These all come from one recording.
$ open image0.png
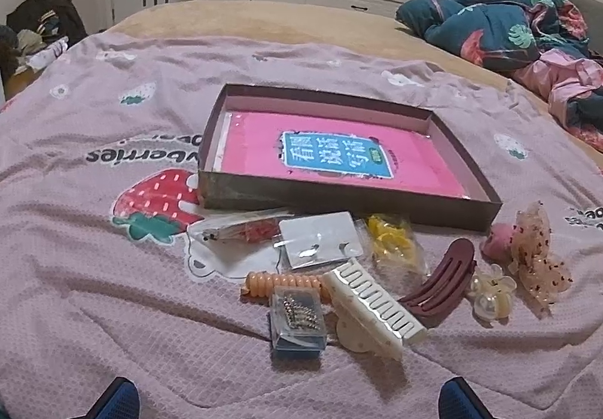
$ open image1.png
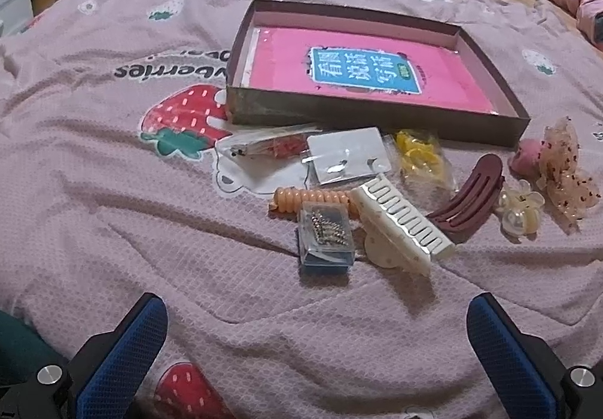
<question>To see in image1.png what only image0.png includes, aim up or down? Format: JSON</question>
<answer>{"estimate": "up"}</answer>
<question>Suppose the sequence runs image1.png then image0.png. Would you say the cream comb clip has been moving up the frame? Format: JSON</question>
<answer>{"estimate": "no"}</answer>
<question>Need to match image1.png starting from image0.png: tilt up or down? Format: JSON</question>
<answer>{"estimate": "down"}</answer>
